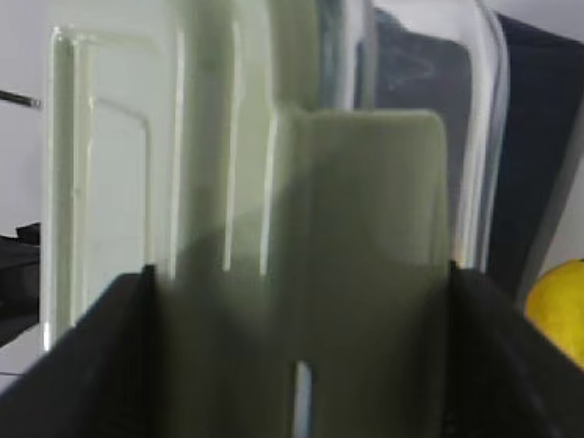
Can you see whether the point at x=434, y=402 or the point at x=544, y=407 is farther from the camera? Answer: The point at x=434, y=402
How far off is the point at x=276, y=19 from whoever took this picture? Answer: Approx. 9 cm
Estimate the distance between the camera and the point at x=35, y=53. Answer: Approx. 122 cm
